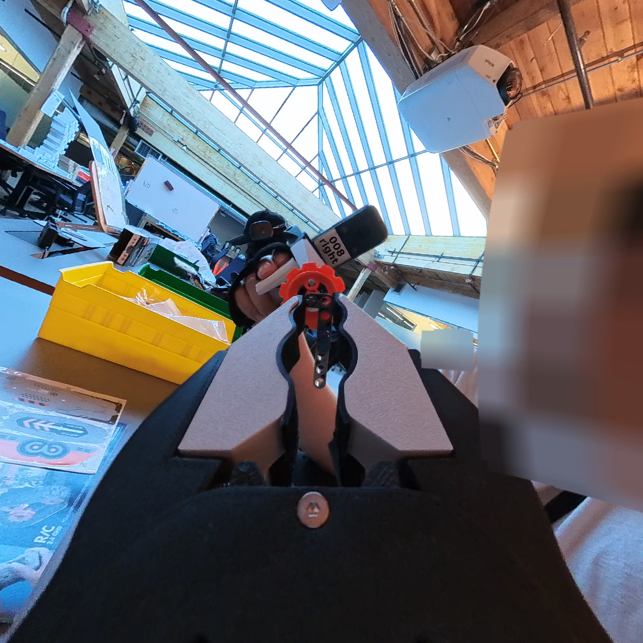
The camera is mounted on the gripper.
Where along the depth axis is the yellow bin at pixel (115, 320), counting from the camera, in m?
About 0.396 meters from the camera.
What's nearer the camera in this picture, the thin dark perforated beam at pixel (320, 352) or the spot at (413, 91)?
The nearer one is the thin dark perforated beam at pixel (320, 352).
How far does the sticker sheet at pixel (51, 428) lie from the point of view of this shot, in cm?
About 26.1 centimeters from the camera.
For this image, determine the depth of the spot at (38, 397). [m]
Somewhere near 0.285 meters.
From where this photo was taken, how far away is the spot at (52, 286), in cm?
55.6 centimeters, roughly.
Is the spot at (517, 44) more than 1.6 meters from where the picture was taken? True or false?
True.
